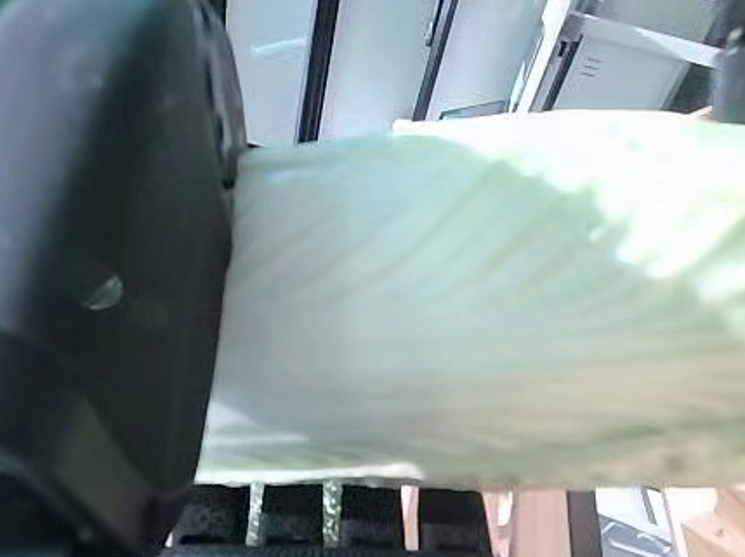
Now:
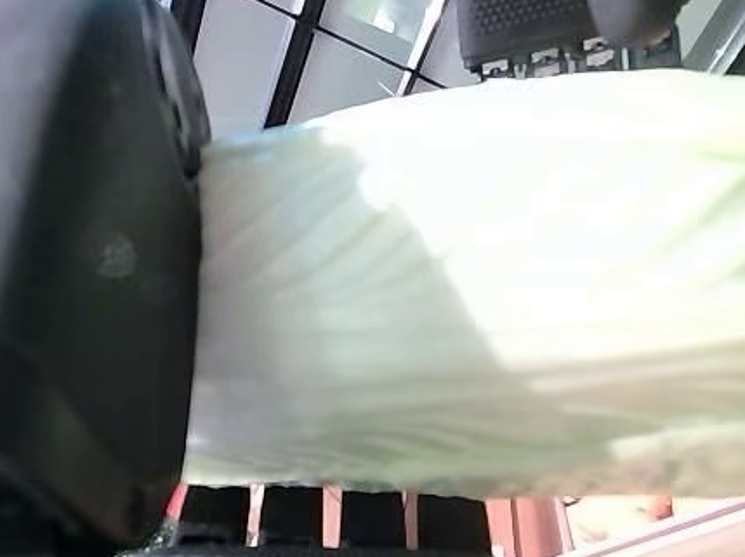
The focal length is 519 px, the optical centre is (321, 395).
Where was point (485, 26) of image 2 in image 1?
out of view
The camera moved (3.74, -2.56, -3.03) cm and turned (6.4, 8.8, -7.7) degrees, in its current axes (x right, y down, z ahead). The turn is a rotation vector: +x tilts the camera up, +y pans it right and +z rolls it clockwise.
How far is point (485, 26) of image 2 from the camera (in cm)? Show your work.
Match in image 1: out of view, so can't triangulate
Depth ≈ 22.7 cm
